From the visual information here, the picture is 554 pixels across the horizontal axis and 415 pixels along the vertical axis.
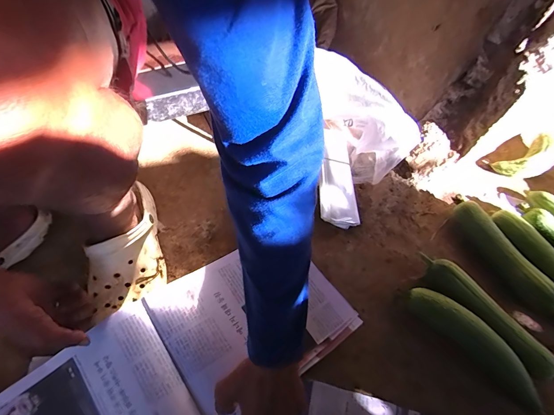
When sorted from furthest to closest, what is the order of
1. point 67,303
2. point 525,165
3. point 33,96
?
1. point 525,165
2. point 67,303
3. point 33,96

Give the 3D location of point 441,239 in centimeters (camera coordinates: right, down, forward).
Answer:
(30.8, 6.1, 61.0)

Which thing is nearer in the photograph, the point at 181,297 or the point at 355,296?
the point at 181,297

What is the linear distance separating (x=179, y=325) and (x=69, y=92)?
0.381 metres

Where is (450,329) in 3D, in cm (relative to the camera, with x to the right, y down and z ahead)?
(26.7, 18.9, 50.0)

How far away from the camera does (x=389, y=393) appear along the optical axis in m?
0.470

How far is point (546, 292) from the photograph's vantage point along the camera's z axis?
54.3cm

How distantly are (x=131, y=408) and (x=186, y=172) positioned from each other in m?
0.408

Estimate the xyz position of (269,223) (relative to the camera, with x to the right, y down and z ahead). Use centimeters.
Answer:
(-0.8, 1.5, 29.4)

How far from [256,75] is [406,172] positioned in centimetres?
54.2

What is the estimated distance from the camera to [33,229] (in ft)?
1.611

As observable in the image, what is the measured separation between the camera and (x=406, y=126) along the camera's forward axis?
2.009 feet

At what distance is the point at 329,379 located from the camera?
474 mm

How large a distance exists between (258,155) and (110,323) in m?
0.347

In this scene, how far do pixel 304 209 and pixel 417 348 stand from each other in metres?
0.351

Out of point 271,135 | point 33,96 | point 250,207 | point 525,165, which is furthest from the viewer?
point 525,165

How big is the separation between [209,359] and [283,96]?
0.382 meters

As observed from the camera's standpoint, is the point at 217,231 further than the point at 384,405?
Yes

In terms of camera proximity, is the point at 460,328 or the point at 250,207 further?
the point at 460,328

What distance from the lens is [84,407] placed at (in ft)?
1.312

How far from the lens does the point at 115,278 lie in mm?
459

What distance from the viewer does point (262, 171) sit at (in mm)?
299

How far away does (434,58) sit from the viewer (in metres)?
0.611
